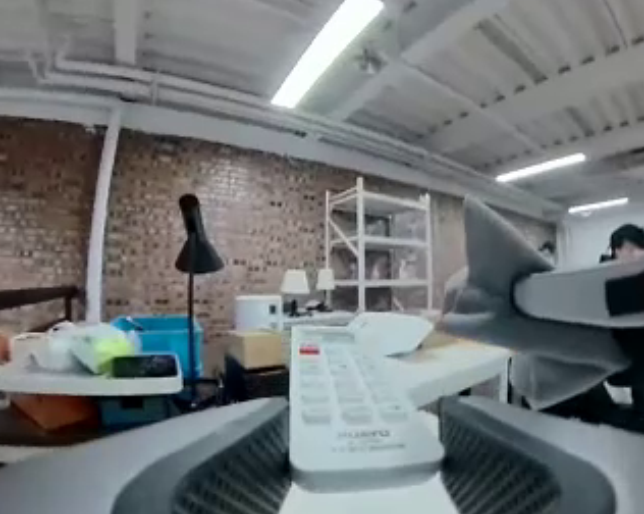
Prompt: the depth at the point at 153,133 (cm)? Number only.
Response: 250.6

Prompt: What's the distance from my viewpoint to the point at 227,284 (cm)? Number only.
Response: 271.4

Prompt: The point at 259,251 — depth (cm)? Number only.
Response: 287.2

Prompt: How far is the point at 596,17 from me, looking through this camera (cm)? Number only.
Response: 136.3

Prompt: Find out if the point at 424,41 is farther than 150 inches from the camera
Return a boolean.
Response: false

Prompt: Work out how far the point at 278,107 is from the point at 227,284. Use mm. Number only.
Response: 1641

